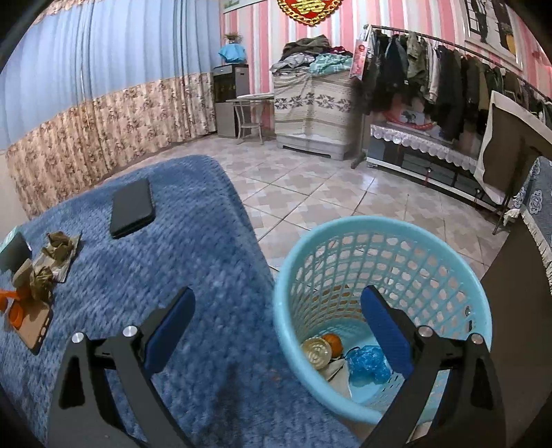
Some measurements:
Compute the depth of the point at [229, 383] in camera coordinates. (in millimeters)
120

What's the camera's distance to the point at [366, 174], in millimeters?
1639

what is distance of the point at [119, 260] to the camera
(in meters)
0.211

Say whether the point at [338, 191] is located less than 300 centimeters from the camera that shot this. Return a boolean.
True

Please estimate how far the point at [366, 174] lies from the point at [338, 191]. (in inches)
18.7

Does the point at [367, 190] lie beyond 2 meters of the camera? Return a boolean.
False

